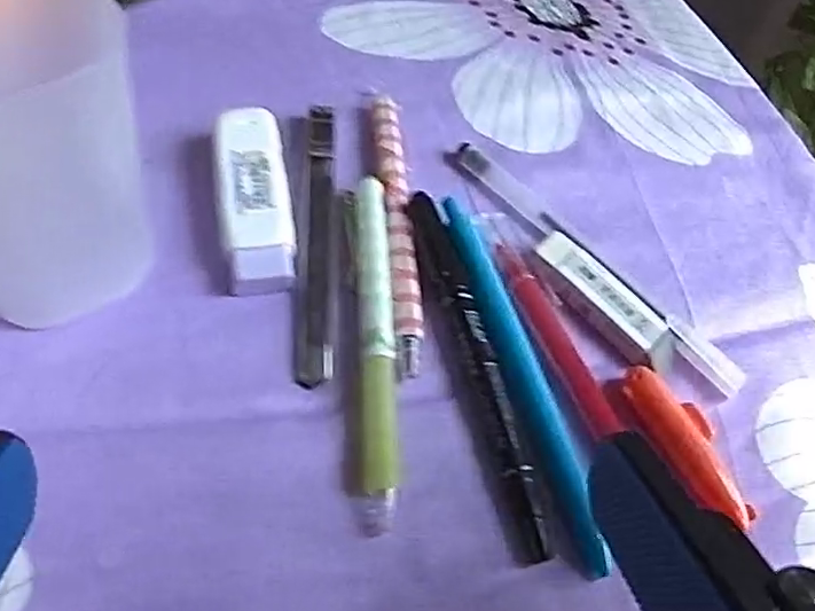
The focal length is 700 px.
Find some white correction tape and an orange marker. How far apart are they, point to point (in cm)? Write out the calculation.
White correction tape: at (253, 200), depth ≈ 24.4 cm
Orange marker: at (681, 435), depth ≈ 19.7 cm
Difference in the image plane ≈ 15.8 cm
Depth difference = 24.4 - 19.7 = 4.7 cm
Total distance = √(difference in the image plane² + depth difference²) = √(15.8² + 4.7²) = 16.5 cm
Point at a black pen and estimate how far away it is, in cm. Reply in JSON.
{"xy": [316, 260], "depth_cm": 24.3}
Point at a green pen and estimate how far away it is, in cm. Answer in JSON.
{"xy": [371, 366], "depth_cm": 21.3}
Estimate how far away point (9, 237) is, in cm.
18.8
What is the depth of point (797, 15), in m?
0.509
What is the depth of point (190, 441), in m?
0.202
